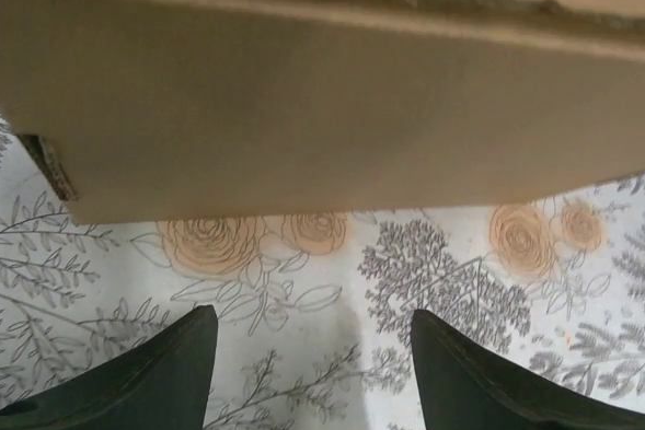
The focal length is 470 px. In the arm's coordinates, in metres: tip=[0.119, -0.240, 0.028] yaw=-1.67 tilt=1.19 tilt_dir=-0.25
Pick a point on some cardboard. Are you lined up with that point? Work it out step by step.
Cardboard: at (196, 105)
Going straight down, the gripper lands at: (291, 334)
Error right in the image ≈ -0.044 m
Error up in the image ≈ 0.032 m
Image right, in the arm's axes = (cos(yaw), sin(yaw)) = (cos(-1.67), sin(-1.67)) = (-0.099, -0.995)
Image up, in the arm's axes = (-sin(yaw), cos(yaw)) = (0.995, -0.099)
Move = error right * image right + error up * image up = -0.044 * (-0.099, -0.995) + 0.032 * (0.995, -0.099) = (0.036, 0.041) m
Goal = tip + move = (0.119, -0.240) + (0.036, 0.041) = (0.155, -0.199) m
Distance to move = sqrt(0.036^2 + 0.041^2) = 0.055 m
Lined up (within 0.02 m)? 0.055 >= 0.02, so no
